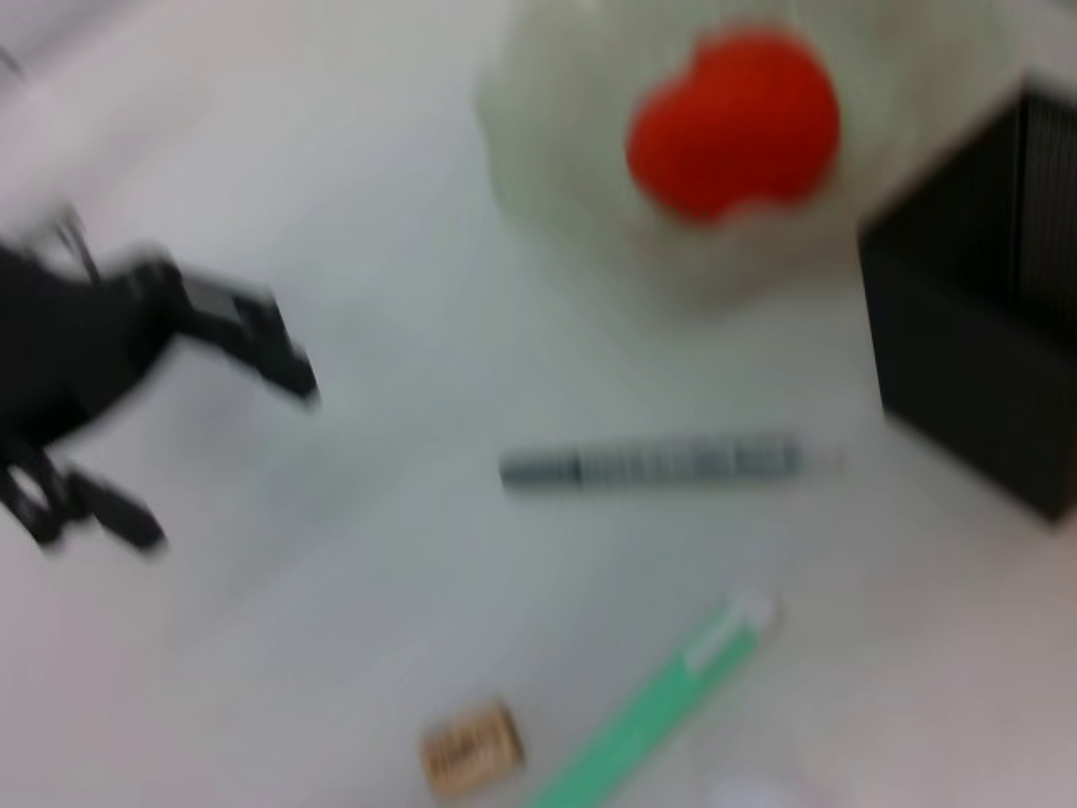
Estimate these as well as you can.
What's the minimum gripper opening that fits around the orange located at (736,122), in cm? Leave out the unit.
8.5

What's the z-distance of the grey stick located at (653,463) from the camera, in cm? Leave out the unit.
40.0

From the camera, how far is the eraser located at (472,751), in cm? Leave out the unit.
35.2

depth from camera for the holder located at (985,371)
(Unit: cm) Leave out the unit.
28.9

Quick one: depth of the plate located at (557,137), in cm? Leave out the unit.
47.3

